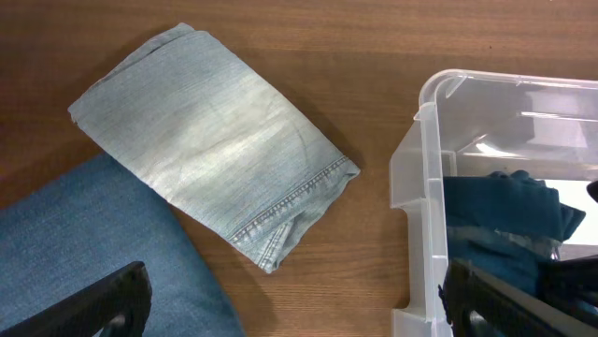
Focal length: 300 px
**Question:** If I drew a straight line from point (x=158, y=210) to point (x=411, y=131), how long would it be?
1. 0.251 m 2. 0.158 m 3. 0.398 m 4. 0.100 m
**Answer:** 1

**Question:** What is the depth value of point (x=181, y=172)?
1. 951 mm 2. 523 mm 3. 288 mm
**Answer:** 3

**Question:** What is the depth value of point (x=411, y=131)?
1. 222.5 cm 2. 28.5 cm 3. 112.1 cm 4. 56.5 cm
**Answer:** 2

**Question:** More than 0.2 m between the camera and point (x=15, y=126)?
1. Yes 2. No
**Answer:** 1

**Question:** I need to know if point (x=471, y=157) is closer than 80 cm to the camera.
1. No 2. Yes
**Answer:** 2

